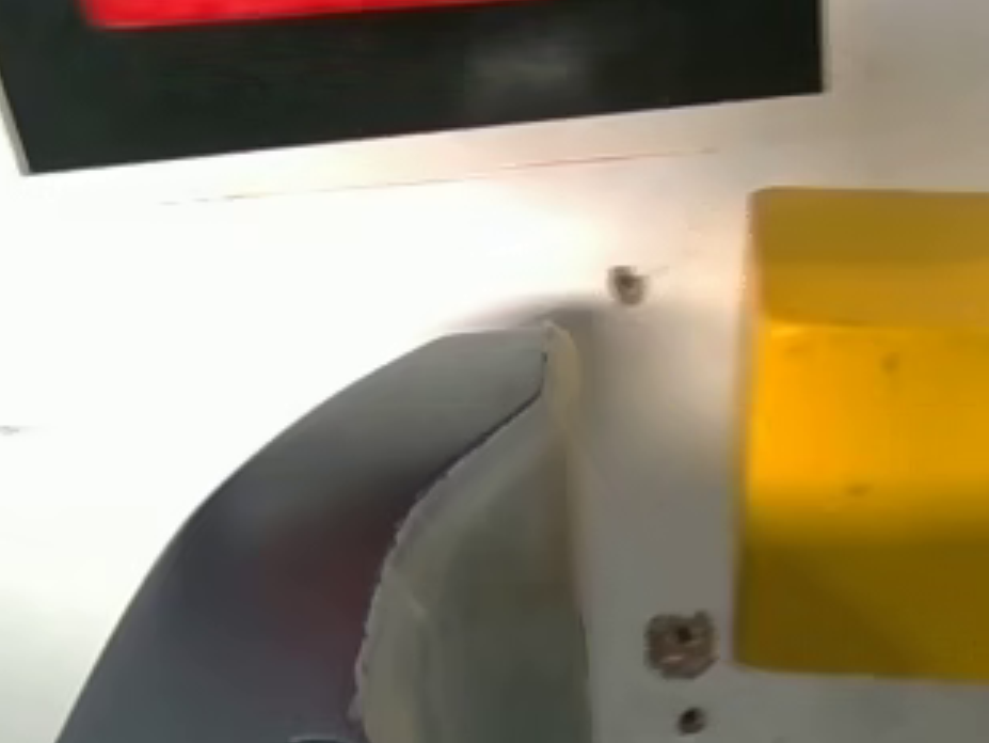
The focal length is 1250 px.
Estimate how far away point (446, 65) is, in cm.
14.2
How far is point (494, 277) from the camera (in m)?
0.154
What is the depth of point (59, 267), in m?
0.159
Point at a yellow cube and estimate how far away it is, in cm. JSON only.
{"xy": [968, 440], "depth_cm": 11.5}
